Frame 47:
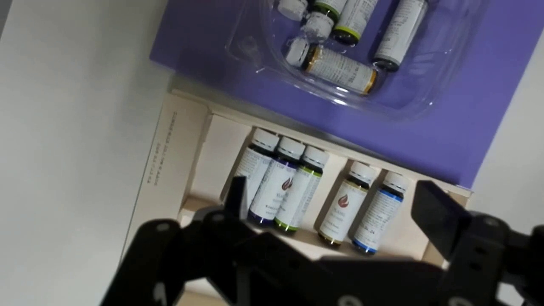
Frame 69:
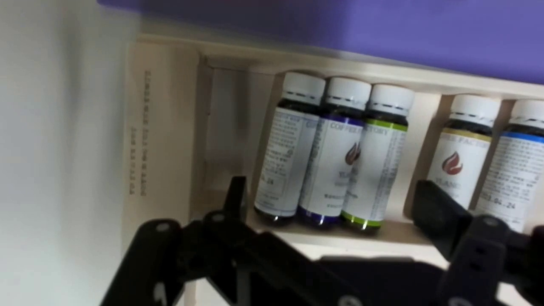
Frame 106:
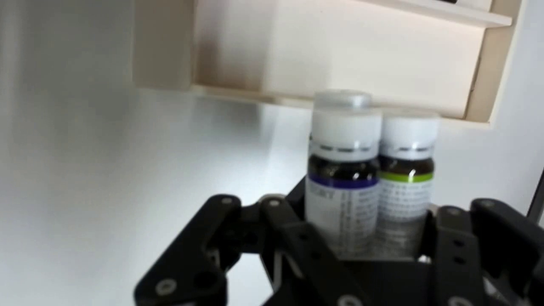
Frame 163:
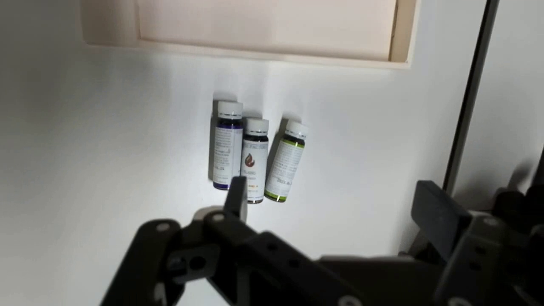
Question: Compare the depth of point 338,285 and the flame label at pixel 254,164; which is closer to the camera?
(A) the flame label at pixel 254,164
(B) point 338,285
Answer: B

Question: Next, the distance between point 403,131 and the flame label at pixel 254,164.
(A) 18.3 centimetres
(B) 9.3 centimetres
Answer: A

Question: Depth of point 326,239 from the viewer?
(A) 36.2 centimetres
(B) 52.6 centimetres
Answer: A

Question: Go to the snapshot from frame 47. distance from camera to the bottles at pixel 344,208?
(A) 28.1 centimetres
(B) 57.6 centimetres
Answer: A

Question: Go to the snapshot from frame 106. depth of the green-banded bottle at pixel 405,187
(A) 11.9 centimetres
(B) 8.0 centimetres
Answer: A

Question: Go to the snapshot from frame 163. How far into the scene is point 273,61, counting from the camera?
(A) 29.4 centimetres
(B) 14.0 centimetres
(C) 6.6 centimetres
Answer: A

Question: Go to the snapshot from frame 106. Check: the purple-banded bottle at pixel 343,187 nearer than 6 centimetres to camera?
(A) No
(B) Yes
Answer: A

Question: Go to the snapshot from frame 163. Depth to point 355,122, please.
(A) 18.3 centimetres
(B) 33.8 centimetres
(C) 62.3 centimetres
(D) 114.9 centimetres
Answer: B

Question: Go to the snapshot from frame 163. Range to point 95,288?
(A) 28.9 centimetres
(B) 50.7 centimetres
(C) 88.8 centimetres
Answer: A

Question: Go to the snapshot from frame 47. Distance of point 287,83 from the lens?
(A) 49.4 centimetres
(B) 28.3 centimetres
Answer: B

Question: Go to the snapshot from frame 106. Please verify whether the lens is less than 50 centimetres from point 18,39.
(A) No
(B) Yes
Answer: B

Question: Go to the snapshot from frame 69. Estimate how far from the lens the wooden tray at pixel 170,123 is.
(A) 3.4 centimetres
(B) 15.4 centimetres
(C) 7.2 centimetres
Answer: B

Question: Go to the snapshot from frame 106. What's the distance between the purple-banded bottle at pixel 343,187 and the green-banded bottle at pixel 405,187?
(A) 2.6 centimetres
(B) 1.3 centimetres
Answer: A

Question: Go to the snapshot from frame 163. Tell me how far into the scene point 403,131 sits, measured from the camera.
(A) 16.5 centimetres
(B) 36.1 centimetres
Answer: B

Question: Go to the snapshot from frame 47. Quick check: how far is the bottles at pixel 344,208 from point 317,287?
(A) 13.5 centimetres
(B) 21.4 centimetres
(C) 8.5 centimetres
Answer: B

